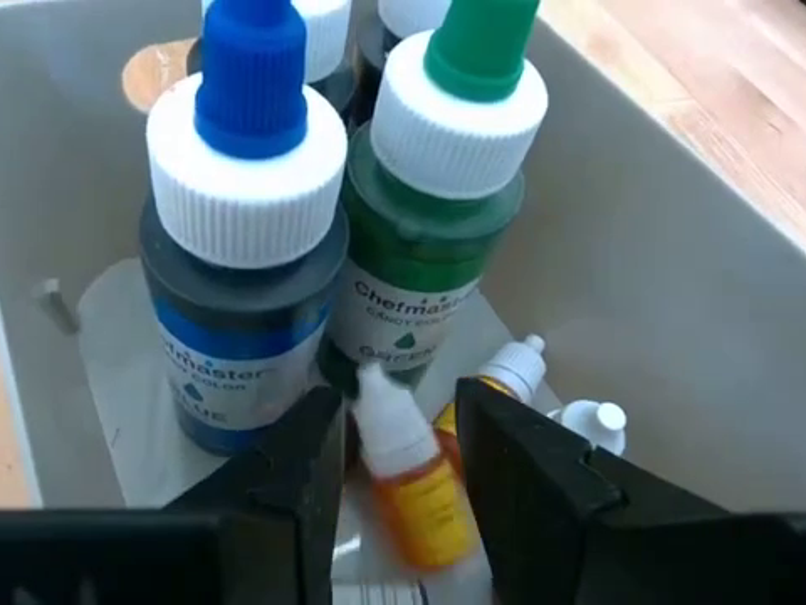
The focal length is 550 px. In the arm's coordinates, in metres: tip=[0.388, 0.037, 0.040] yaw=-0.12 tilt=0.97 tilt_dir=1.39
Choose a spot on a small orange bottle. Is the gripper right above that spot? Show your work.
Small orange bottle: at (408, 462)
Where the gripper would land: (385, 434)
Error right in the image ≈ 0.005 m
Error up in the image ≈ -0.005 m
Image right, in the arm's axes = (cos(yaw), sin(yaw)) = (cos(-0.12), sin(-0.12)) = (0.993, -0.120)
Image up, in the arm's axes = (-sin(yaw), cos(yaw)) = (0.120, 0.993)
Move = error right * image right + error up * image up = 0.005 * (0.993, -0.120) + (-0.005) * (0.120, 0.993) = (0.004, -0.006) m
New position = tip + move = (0.388, 0.037) + (0.004, -0.006) = (0.392, 0.031) m
Distance to move = sqrt(0.004^2 + (-0.006)^2) = 0.007 m
Lined up (within 0.02 m)? 0.007 < 0.02, so yes
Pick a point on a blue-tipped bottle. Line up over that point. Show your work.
Blue-tipped bottle: at (235, 252)
Where the gripper would land: (385, 434)
Error right in the image ≈ -0.031 m
Error up in the image ≈ 0.004 m
Image right, in the arm's axes = (cos(yaw), sin(yaw)) = (cos(-0.12), sin(-0.12)) = (0.993, -0.120)
Image up, in the arm's axes = (-sin(yaw), cos(yaw)) = (0.120, 0.993)
Move = error right * image right + error up * image up = -0.031 * (0.993, -0.120) + 0.004 * (0.120, 0.993) = (-0.030, 0.008) m
New position = tip + move = (0.388, 0.037) + (-0.030, 0.008) = (0.358, 0.045) m
Distance to move = sqrt((-0.030)^2 + 0.008^2) = 0.031 m
Lined up already (within 0.02 m)? 0.031 >= 0.02, so no
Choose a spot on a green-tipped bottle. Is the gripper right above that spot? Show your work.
Green-tipped bottle: at (439, 219)
Where the gripper would land: (385, 434)
Error right in the image ≈ 0.002 m
Error up in the image ≈ 0.021 m
Image right, in the arm's axes = (cos(yaw), sin(yaw)) = (cos(-0.12), sin(-0.12)) = (0.993, -0.120)
Image up, in the arm's axes = (-sin(yaw), cos(yaw)) = (0.120, 0.993)
Move = error right * image right + error up * image up = 0.002 * (0.993, -0.120) + 0.021 * (0.120, 0.993) = (0.005, 0.021) m
New position = tip + move = (0.388, 0.037) + (0.005, 0.021) = (0.393, 0.058) m
Distance to move = sqrt(0.005^2 + 0.021^2) = 0.022 m
Lined up (within 0.02 m)? 0.022 >= 0.02, so no
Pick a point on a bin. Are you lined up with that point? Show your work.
Bin: at (717, 288)
Where the gripper would land: (385, 434)
Error right in the image ≈ 0.066 m
Error up in the image ≈ 0.021 m
Image right, in the arm's axes = (cos(yaw), sin(yaw)) = (cos(-0.12), sin(-0.12)) = (0.993, -0.120)
Image up, in the arm's axes = (-sin(yaw), cos(yaw)) = (0.120, 0.993)
Move = error right * image right + error up * image up = 0.066 * (0.993, -0.120) + 0.021 * (0.120, 0.993) = (0.068, 0.013) m
New position = tip + move = (0.388, 0.037) + (0.068, 0.013) = (0.456, 0.050) m
Distance to move = sqrt(0.068^2 + 0.013^2) = 0.069 m
Lined up (within 0.02 m)? 0.069 >= 0.02, so no
